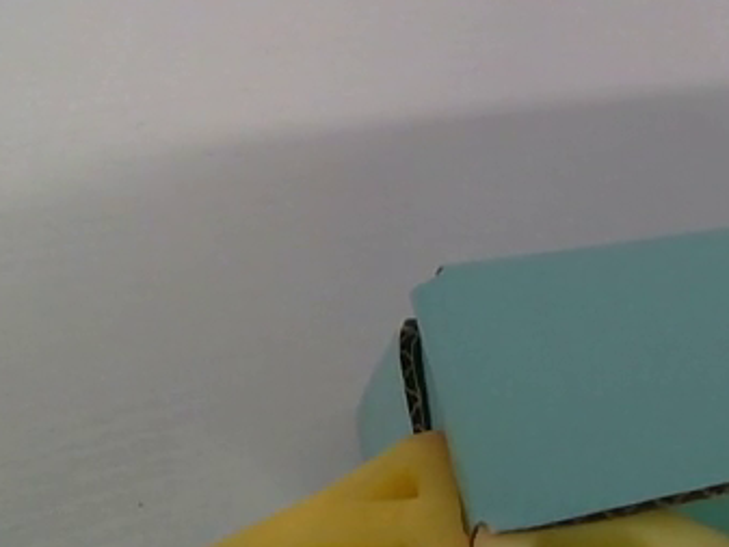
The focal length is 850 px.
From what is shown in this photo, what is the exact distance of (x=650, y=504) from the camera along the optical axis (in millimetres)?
76

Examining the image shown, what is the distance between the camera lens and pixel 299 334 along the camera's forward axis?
19.5 cm

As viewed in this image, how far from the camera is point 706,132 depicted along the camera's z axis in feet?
0.703

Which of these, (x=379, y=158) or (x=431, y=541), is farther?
(x=379, y=158)

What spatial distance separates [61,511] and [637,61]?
6.79 inches

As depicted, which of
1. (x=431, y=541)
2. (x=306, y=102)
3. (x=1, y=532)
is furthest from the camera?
(x=306, y=102)

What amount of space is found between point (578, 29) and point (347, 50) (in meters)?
0.062

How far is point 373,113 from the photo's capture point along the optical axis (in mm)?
208

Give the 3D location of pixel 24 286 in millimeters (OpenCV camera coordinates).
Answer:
(-73, 2, 193)

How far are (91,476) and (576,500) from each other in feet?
0.439

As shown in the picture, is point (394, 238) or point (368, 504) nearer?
point (368, 504)

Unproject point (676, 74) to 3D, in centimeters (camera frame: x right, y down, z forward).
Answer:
(8.4, -5.3, 21.7)

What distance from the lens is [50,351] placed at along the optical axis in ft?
0.624

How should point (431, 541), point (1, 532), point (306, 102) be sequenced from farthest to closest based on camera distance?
point (306, 102), point (1, 532), point (431, 541)

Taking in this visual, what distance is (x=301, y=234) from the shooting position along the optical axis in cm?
20.0

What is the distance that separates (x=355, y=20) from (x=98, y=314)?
3.69 inches

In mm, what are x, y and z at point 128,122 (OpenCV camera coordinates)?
(-55, -36, 202)

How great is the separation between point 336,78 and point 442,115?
2.8cm

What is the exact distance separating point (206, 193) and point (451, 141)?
0.060 metres

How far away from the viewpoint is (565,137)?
8.28 inches

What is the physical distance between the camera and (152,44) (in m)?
0.206

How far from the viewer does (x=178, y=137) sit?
0.663ft

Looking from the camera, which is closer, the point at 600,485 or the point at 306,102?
the point at 600,485
